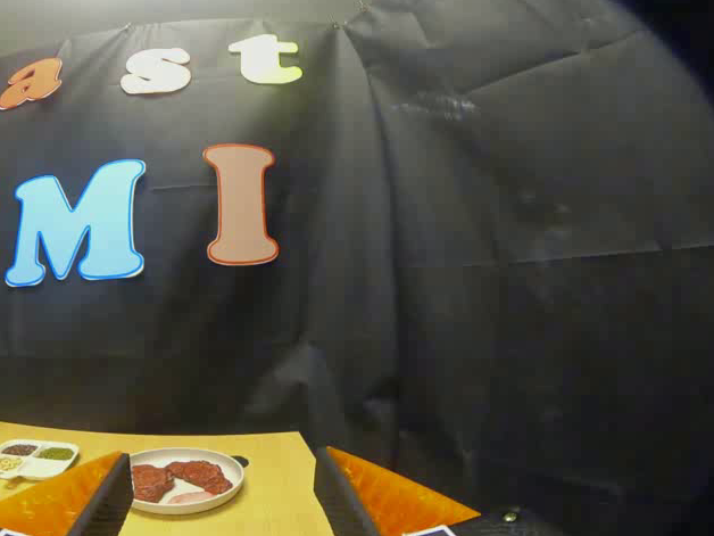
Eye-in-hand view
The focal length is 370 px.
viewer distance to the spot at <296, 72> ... 66.6 cm
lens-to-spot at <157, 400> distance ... 51.4 cm
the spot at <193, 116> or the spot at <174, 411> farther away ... The spot at <193, 116>
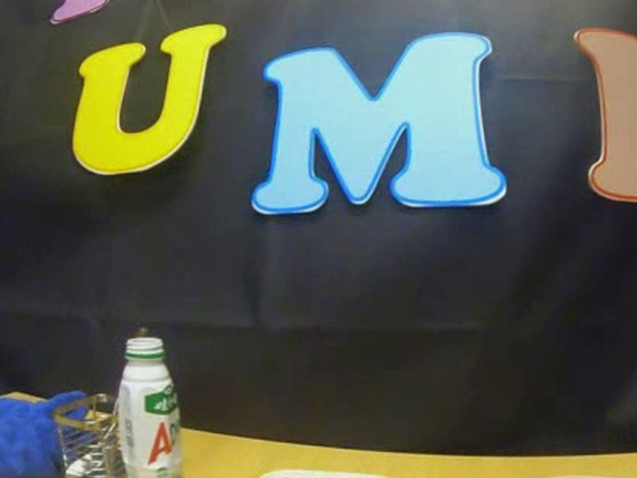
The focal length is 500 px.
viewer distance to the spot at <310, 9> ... 75.7 cm
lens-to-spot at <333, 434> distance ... 65.2 cm
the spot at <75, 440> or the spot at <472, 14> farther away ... The spot at <472, 14>
